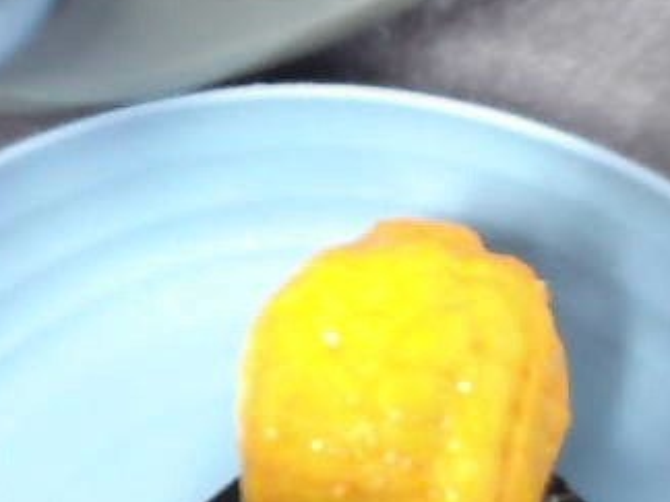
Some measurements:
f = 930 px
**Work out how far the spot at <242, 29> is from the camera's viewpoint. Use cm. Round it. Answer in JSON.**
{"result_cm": 14}

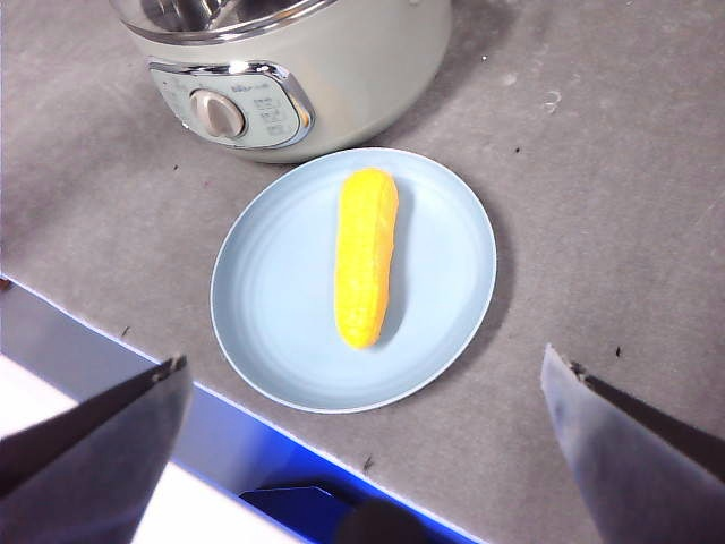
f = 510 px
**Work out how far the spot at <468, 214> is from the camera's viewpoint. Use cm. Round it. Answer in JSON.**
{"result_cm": 36}

